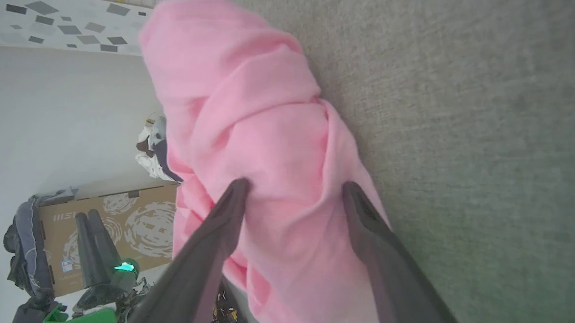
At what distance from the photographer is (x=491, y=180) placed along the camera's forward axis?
73mm

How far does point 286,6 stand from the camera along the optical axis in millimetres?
139

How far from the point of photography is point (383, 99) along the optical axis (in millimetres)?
98

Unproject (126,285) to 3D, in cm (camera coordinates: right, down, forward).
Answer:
(-19.0, 14.7, 27.8)

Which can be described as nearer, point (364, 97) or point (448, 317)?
point (448, 317)

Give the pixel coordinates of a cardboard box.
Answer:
(109, 219)

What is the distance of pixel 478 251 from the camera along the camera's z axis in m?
0.078

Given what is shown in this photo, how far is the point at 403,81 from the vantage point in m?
0.091

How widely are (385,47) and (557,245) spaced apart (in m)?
0.083

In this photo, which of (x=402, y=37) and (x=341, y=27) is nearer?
(x=402, y=37)

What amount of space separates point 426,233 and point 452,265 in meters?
0.014

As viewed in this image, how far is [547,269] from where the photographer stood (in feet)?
0.212

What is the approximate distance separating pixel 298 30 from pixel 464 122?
96mm

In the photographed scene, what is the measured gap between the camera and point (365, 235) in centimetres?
7.8

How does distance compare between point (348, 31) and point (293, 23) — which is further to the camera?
point (293, 23)

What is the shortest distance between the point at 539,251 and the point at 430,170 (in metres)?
0.037

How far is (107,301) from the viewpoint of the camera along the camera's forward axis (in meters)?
0.259

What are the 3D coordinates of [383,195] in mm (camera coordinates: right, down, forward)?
(42, 15, 105)
